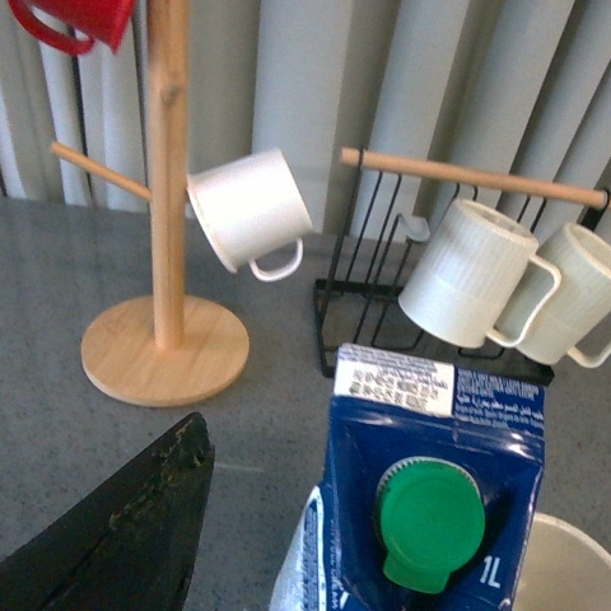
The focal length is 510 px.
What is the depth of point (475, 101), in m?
0.57
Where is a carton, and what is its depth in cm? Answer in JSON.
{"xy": [434, 427], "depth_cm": 15.1}
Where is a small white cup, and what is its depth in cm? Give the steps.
Position in the image: (251, 210)
Opposite edges: (207, 239), (303, 199)
Size in pixels = √((303 - 207)² + (239 - 199)²) = 104 px
Actual size ≈ 6.8 cm
Depth = focal length × actual size / size in pixels = 510 × 6.8 / 104 = 33.3 cm
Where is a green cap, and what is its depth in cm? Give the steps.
Position in the image: (432, 525)
Opposite edges: (377, 525), (484, 525)
Size in pixels = 484 - 377 = 107 px
Actual size ≈ 3.0 cm
Depth = focal length × actual size / size in pixels = 510 × 3.0 / 107 = 14.3 cm
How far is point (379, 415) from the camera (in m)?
0.15
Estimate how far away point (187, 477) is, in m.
0.09
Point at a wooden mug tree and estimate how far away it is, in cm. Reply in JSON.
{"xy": [166, 345], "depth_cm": 40.3}
